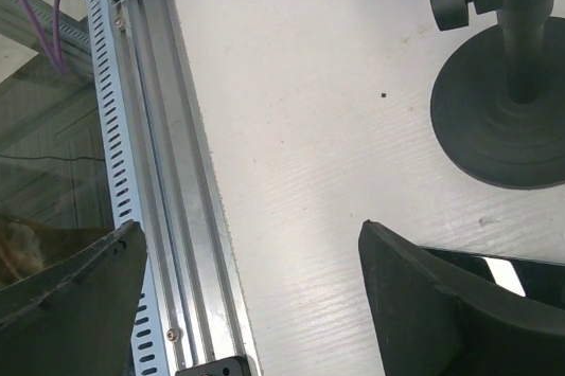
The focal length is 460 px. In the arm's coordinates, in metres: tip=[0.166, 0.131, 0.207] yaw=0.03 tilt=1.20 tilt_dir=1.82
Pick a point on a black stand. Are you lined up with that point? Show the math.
Black stand: at (535, 85)
Where the gripper would land if lowered straight down: (398, 268)
Gap right in the picture ≈ 0.096 m
Gap up in the picture ≈ 0.101 m
Picture right, in the arm's axes = (cos(yaw), sin(yaw)) = (cos(0.03), sin(0.03)) = (1.000, 0.030)
Picture up, in the arm's axes = (-sin(yaw), cos(yaw)) = (-0.030, 1.000)
Move = gap right * picture right + gap up * picture up = 0.096 * (1.000, 0.030) + 0.101 * (-0.030, 1.000) = (0.093, 0.104) m
New position = tip + move = (0.166, 0.131) + (0.093, 0.104) = (0.259, 0.235) m
Distance to move = sqrt(0.093^2 + 0.104^2) = 0.140 m
Lined up (within 0.02 m)? 0.140 >= 0.02, so no
